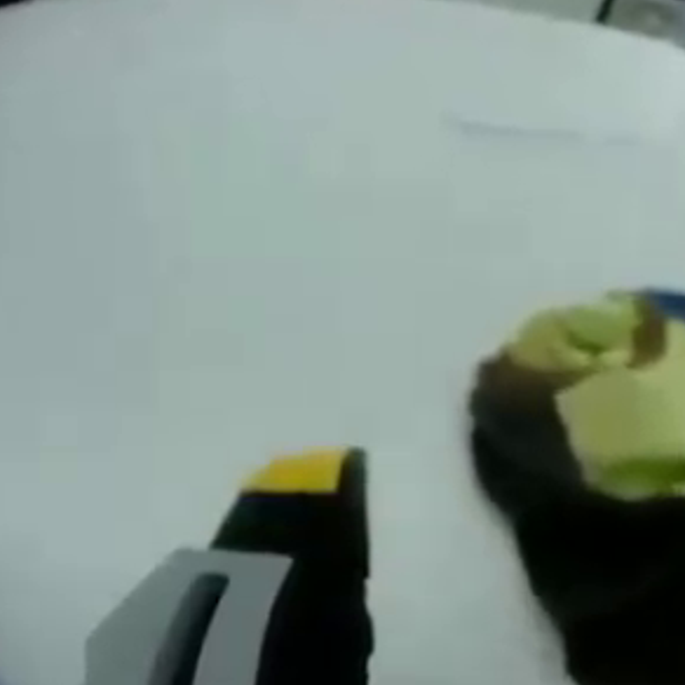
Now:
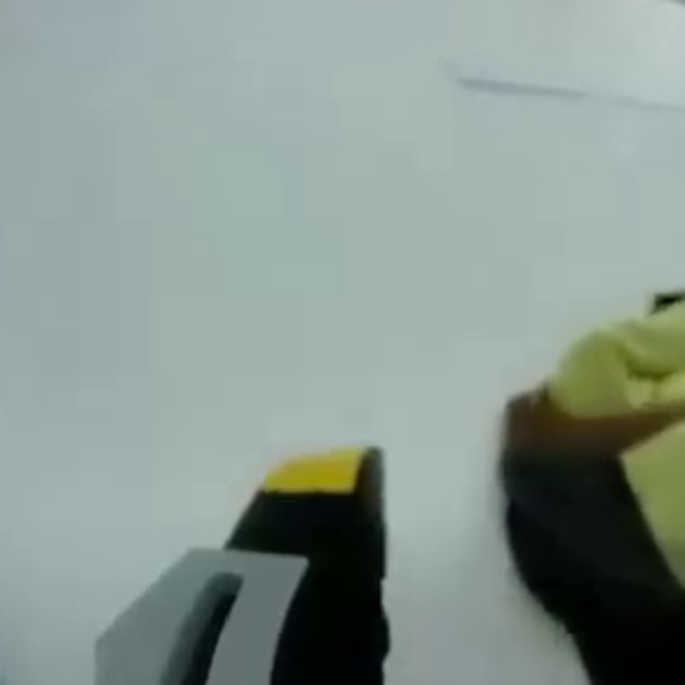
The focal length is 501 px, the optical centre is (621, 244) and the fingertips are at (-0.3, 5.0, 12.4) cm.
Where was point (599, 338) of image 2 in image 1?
[547, 317]
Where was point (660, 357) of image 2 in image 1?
[598, 335]
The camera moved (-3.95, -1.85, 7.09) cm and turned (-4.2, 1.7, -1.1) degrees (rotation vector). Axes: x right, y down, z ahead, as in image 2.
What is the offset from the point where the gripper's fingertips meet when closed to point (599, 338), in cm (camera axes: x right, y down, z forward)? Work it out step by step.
In image 1: (547, 317)
Lens distortion: small
Corrected for the turn = (547, 317) rotated by (4.2, -1.7, 1.1) degrees = (531, 279)
Shift in x = 531 - 599 = -68 px
Pixels from centre = 531 - 621 = -90 px
Depth = (focal length * move right - pixels from centre * move ahead) / shift = (501 * (-3.95) - (-90) * 7.09) / (-68) = (-1978.95 - (-638.1)) / (-68) = -1340.85 / (-68) = 19.7 cm
Right of the camera = (x - centre x) * depth / focal length = (599 - 621) * 19.7 / 501 = -0.9 cm
Down from the camera = (y - centre y) * depth / focal length = (338 - 244) * 19.7 / 501 = 3.7 cm
Offset = (right, down, depth) - fingertips = (-0.9, 3.7, 19.7) - (-0.3, 5.0, 12.4) = (-0.6, -1.3, 7.3) cm
Between the fingers? no
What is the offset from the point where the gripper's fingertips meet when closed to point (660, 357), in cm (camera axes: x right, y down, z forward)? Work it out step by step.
In image 1: (598, 335)
Lens distortion: small
Corrected for the turn = (598, 335) rotated by (4.2, -1.7, 1.1) degrees = (582, 297)
Shift in x = 582 - 660 = -78 px
Pixels from centre = 582 - 621 = -39 px
Depth = (focal length * move right - pixels from centre * move ahead) / shift = (501 * (-3.95) - (-39) * 7.09) / (-78) = (-1978.95 - (-276.51)) / (-78) = -1702.44 / (-78) = 21.8 cm
Right of the camera = (x - centre x) * depth / focal length = (660 - 621) * 21.8 / 501 = 1.7 cm
Down from the camera = (y - centre y) * depth / focal length = (357 - 244) * 21.8 / 501 = 4.9 cm
Offset = (right, down, depth) - fingertips = (1.7, 4.9, 21.8) - (-0.3, 5.0, 12.4) = (2.0, -0.1, 9.4) cm
Between the fingers? no
